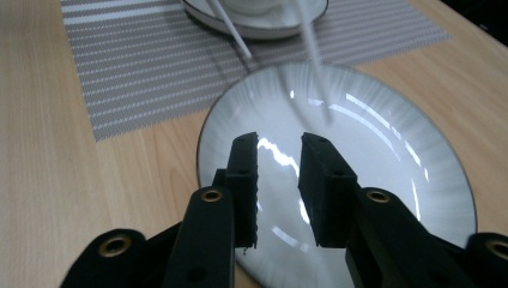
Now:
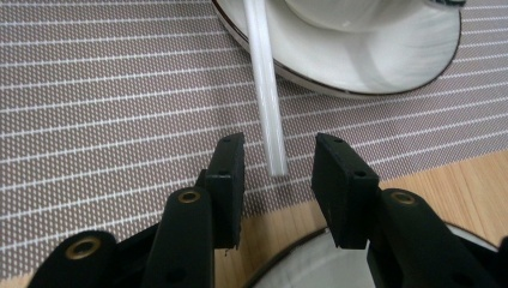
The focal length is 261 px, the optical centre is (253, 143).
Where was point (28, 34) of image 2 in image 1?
[89, 41]
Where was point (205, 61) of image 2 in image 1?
[188, 40]
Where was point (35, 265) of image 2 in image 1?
[117, 133]
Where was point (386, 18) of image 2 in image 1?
out of view
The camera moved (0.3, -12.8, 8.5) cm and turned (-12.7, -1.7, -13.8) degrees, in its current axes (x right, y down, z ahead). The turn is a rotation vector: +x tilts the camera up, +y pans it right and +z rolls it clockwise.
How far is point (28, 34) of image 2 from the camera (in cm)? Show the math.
Match in image 1: (89, 41)
Lens distortion: small
Corrected for the turn = (89, 41) rotated by (12.7, 1.7, 13.8) degrees = (117, -72)
Parallax in y = -72 - 34 = -106 px
Pixels from centre = -72 - 143 = -215 px
Depth = (focal length * move down - pixels from centre * move ahead) / parallax = (261 * (-12.8) - (-215) * 8.5) / (-106) = (-3340.8 - (-1827.5)) / (-106) = -1513.3 / (-106) = 14.3 cm
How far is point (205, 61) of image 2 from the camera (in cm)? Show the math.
Match in image 1: (188, 40)
Lens distortion: small
Corrected for the turn = (188, 40) rotated by (12.7, 1.7, 13.8) degrees = (225, -47)
Parallax in y = -47 - 61 = -108 px
Pixels from centre = -47 - 143 = -190 px
Depth = (focal length * move down - pixels from centre * move ahead) / parallax = (261 * (-12.8) - (-190) * 8.5) / (-108) = (-3340.8 - (-1615)) / (-108) = -1725.8 / (-108) = 16.0 cm
